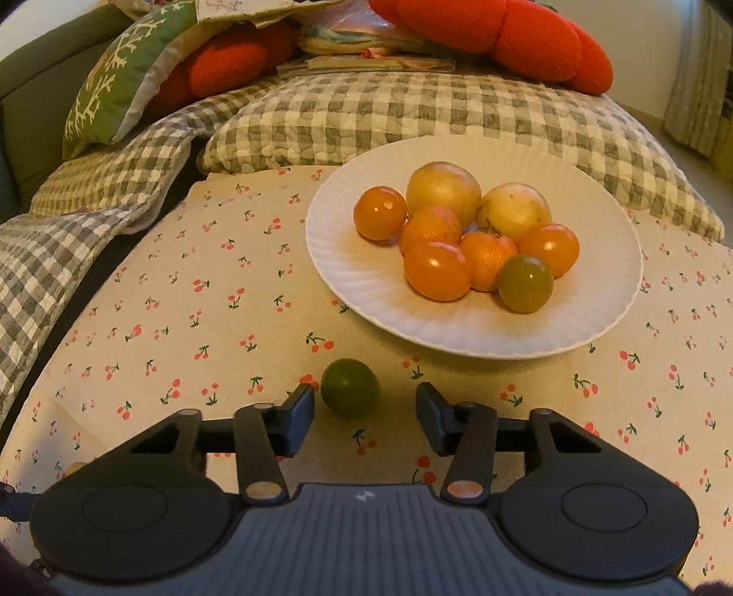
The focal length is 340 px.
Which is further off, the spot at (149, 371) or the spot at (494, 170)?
the spot at (494, 170)
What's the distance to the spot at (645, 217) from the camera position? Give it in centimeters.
around 23.0 centimetres
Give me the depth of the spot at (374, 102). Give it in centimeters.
around 29.1 centimetres
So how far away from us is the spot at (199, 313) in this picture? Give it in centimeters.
around 22.4 centimetres
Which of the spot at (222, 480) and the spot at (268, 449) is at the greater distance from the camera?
the spot at (222, 480)
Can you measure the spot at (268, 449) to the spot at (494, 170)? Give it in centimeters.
around 25.4 centimetres
